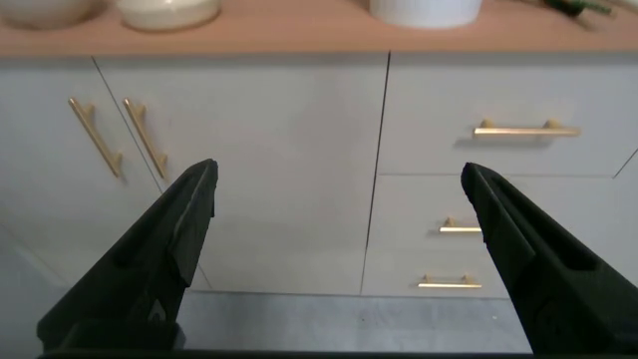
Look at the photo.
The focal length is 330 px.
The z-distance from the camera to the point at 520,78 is 422 millimeters.
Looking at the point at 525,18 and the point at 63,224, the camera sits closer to the point at 525,18.
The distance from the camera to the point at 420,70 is 414 millimeters.
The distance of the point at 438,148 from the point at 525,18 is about 202 millimeters.
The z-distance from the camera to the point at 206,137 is 496 millimeters.
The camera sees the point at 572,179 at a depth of 555 millimeters.
